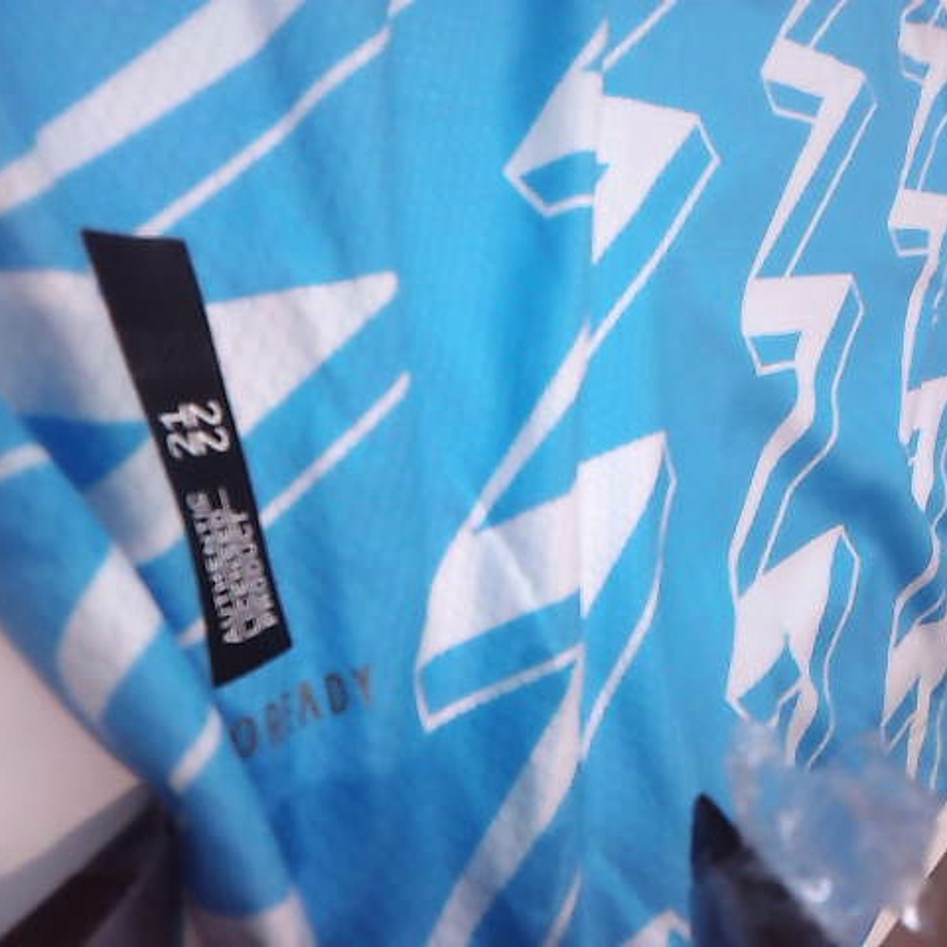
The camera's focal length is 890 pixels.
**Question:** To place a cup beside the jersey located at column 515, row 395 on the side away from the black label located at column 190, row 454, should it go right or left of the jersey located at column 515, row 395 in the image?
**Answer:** right

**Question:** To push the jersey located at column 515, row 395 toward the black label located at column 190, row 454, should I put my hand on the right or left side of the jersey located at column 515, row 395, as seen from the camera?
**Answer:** right

